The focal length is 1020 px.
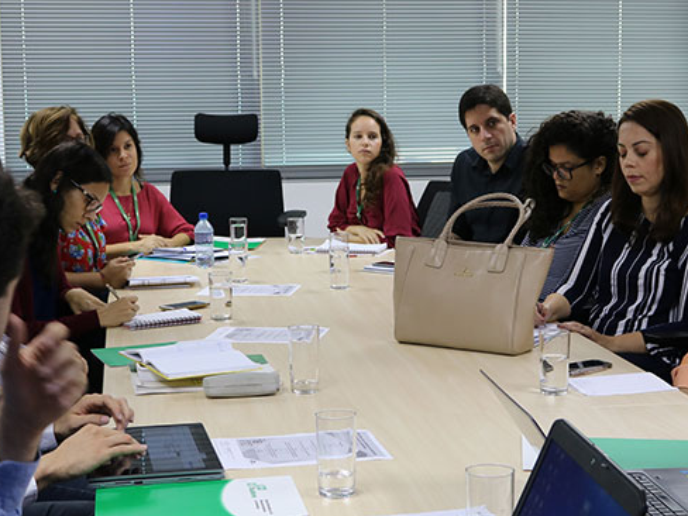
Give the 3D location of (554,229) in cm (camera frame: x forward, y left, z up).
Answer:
(386, -80, 11)

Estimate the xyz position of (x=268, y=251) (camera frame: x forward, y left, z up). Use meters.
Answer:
(4.78, 0.35, 0.03)

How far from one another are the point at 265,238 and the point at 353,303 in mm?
1992

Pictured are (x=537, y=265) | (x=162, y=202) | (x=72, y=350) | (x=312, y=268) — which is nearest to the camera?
(x=72, y=350)

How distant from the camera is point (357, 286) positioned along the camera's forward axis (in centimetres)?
373

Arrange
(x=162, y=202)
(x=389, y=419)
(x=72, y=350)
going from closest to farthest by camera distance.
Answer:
1. (x=72, y=350)
2. (x=389, y=419)
3. (x=162, y=202)

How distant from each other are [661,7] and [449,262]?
478 cm

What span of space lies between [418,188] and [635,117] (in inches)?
136

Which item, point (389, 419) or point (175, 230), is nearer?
point (389, 419)

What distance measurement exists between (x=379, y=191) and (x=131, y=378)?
3.10 m

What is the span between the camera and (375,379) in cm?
240

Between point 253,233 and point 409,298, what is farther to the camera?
point 253,233

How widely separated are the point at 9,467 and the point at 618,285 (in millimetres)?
2386

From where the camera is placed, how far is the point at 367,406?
2.17 m

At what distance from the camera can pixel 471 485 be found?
143 cm

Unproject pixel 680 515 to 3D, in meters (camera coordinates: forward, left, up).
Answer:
(1.50, -0.50, -0.38)

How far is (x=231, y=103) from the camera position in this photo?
6.55 m

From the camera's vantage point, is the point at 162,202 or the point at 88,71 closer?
the point at 162,202

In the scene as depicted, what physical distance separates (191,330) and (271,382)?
0.77 m

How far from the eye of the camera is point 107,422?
206 centimetres

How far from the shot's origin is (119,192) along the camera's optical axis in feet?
16.7

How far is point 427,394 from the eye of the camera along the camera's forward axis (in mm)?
2256

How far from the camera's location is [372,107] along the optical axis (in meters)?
6.63
